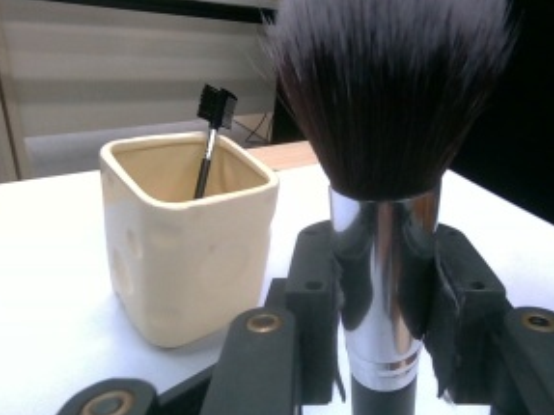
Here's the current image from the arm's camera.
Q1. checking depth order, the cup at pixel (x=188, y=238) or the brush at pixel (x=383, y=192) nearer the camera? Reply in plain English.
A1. Looking at the cup at pixel (x=188, y=238) and the brush at pixel (x=383, y=192), the camera sits closer to the brush.

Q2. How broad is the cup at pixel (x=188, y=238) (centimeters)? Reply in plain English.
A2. The width across the cup at pixel (x=188, y=238) works out to 9.7 cm.

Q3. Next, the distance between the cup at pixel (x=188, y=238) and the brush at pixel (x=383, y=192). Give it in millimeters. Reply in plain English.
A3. Taking depth into account, the cup at pixel (x=188, y=238) and the brush at pixel (x=383, y=192) are 159 mm apart.

